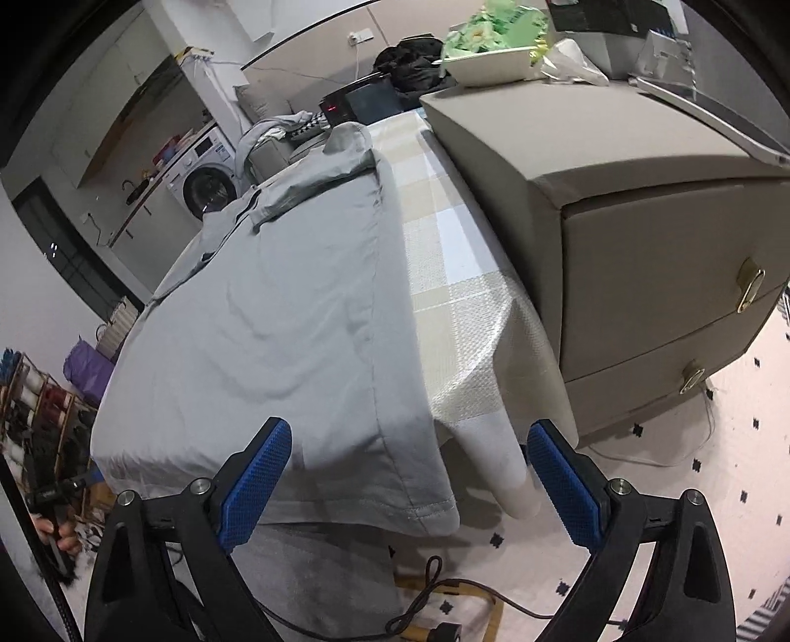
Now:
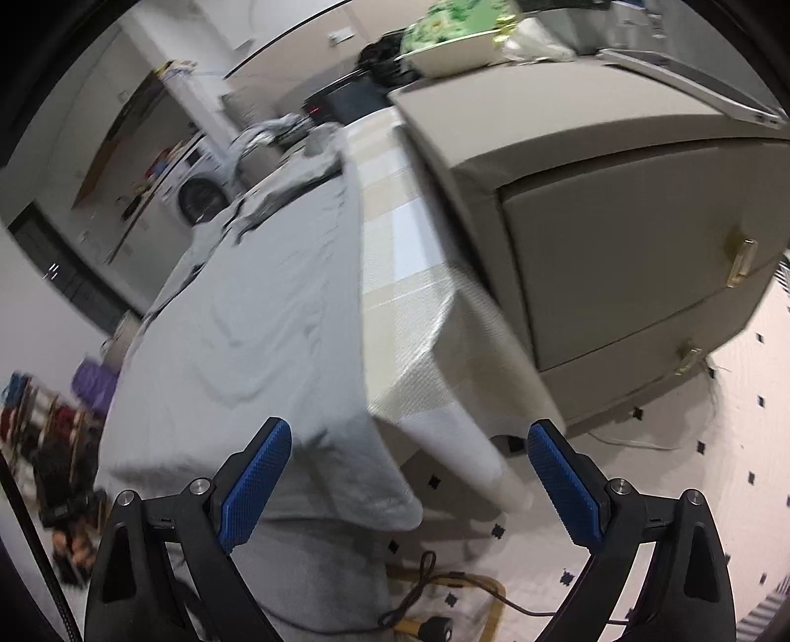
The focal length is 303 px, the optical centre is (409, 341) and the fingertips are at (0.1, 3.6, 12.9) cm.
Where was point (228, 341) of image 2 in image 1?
[251, 333]
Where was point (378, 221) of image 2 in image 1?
[421, 223]
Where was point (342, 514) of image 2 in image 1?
[371, 521]
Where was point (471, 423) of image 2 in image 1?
[511, 428]
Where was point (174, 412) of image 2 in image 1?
[182, 404]
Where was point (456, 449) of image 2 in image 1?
[498, 453]
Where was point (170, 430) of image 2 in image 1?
[178, 424]
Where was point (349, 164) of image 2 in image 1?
[382, 163]
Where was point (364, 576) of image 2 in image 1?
[370, 581]
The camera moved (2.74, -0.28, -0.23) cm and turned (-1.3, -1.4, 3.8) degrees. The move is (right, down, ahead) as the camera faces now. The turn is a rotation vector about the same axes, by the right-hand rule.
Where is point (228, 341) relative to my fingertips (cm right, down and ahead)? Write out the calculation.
Match in image 1: (251, 333)
Lens distortion: too large to triangulate
Estimated depth ≈ 18.9 cm
Right of the camera ≈ -13.0 cm
Down from the camera ≈ 0.1 cm
From the fingertips = (right, down, depth) - fingertips = (-13.0, 0.1, 18.9) - (0.1, 3.6, 12.9) = (-13.1, -3.5, 6.0) cm
Between the fingers? no
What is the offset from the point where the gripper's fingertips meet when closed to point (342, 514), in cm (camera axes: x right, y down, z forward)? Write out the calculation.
Match in image 1: (371, 521)
Lens distortion: too large to triangulate
Estimated depth ≈ 14.4 cm
Right of the camera ≈ -3.7 cm
Down from the camera ≈ 9.6 cm
From the fingertips = (right, down, depth) - fingertips = (-3.7, 9.6, 14.4) - (0.1, 3.6, 12.9) = (-3.8, 6.0, 1.5) cm
Between the fingers? no
